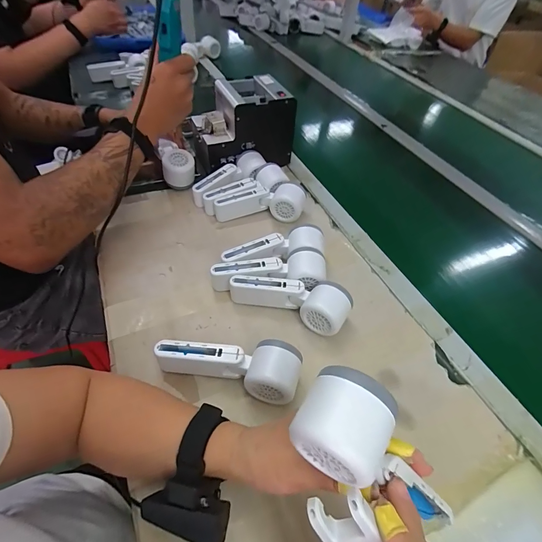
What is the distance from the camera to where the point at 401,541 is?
18.6 cm

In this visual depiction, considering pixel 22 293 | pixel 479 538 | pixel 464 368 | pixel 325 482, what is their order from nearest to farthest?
pixel 325 482 → pixel 479 538 → pixel 464 368 → pixel 22 293

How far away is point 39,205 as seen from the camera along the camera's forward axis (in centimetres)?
38.8

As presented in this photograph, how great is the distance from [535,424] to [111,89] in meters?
1.091

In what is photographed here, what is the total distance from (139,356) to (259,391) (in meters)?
0.166

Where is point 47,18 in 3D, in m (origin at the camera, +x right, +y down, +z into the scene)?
(-0.676, -0.764, 0.980)

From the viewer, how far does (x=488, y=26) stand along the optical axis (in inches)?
51.72

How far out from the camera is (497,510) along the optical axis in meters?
0.324

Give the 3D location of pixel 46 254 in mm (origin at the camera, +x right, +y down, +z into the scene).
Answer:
(-283, -21, 409)

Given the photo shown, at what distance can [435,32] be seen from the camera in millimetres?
1383

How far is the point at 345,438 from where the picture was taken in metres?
0.195

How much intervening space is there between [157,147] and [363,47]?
1110 millimetres

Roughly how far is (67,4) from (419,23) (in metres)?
1.313

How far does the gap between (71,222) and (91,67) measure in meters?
0.671

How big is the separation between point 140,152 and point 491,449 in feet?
1.955

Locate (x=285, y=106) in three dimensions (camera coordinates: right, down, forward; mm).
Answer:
(26, -302, 594)

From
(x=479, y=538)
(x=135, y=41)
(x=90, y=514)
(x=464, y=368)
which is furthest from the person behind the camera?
(x=135, y=41)

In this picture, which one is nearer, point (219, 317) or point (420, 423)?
point (420, 423)

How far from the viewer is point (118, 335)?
16.57 inches

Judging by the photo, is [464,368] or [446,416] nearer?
[446,416]

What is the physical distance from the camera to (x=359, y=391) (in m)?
0.207

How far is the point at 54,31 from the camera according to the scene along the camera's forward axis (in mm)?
916

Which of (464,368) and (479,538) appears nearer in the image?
(479,538)
